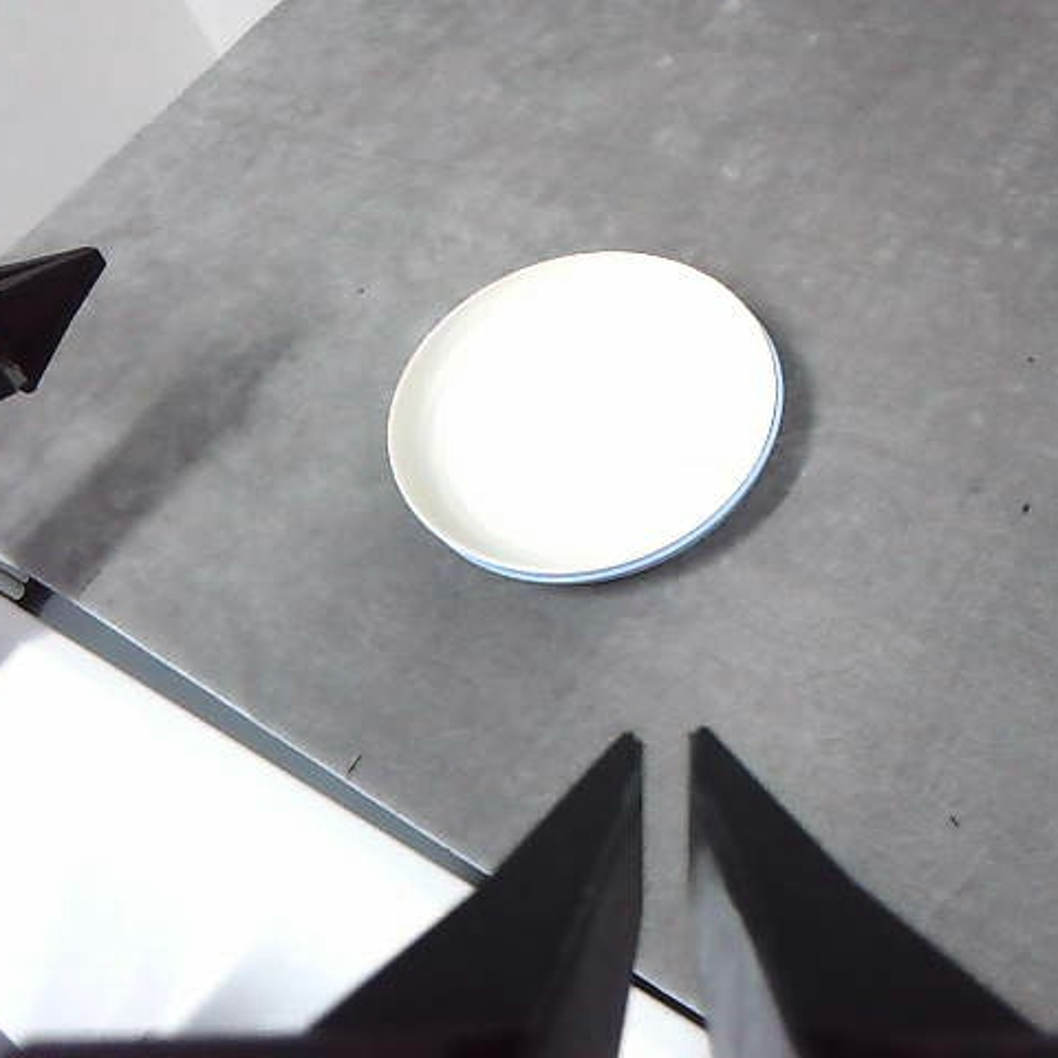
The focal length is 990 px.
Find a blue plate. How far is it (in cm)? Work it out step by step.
Location: (761, 450)
Edges: (452, 550), (720, 282)
Apparent size = √((720 - 452)² + (550 - 282)²) = 379 px
True size ≈ 20.0 cm
Depth = focal length × true size / apparent size = 990 × 20.0 / 379 = 52.2 cm
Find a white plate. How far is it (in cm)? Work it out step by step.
Location: (583, 408)
Edges: (454, 549), (719, 284)
Apparent size = √((719 - 454)² + (549 - 284)²) = 375 px
True size ≈ 19.7 cm
Depth = focal length × true size / apparent size = 990 × 19.7 / 375 = 52.0 cm
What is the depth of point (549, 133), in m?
0.69
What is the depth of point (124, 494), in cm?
59.3
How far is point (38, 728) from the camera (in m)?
0.52
